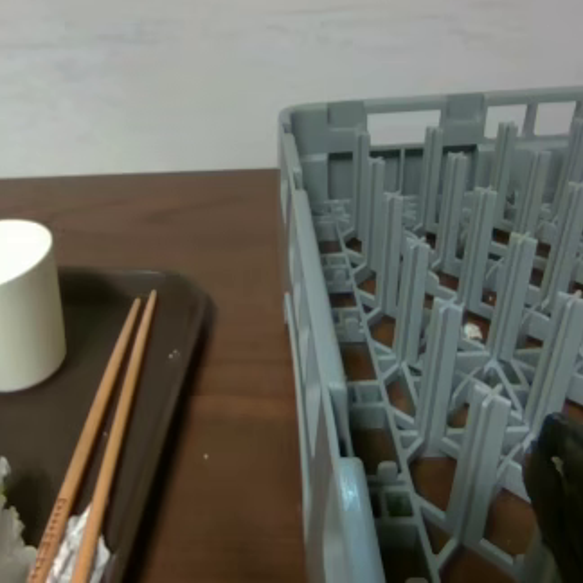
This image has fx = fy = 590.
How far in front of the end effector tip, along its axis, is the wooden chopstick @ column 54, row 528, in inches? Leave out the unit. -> 4.5
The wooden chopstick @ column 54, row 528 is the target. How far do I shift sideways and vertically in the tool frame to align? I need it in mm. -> 81 left, 149 down
